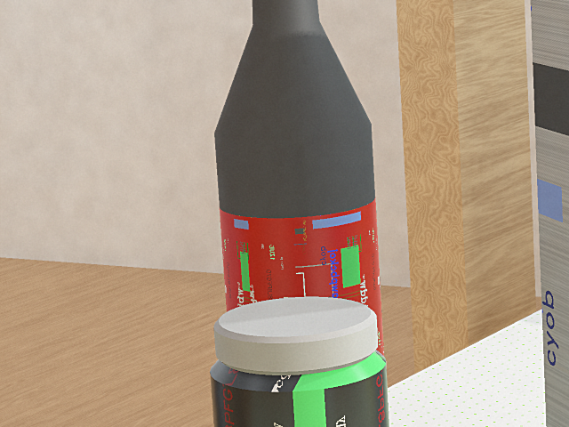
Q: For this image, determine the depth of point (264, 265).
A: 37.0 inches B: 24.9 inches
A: A
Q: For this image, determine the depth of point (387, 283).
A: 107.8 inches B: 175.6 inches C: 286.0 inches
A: B
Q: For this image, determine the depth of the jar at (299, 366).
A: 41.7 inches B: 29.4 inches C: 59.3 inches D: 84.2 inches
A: B
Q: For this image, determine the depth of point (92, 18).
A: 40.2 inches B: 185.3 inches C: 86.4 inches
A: B
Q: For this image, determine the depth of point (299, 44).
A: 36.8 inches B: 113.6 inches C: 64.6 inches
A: A
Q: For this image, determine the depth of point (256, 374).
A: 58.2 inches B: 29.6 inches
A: B
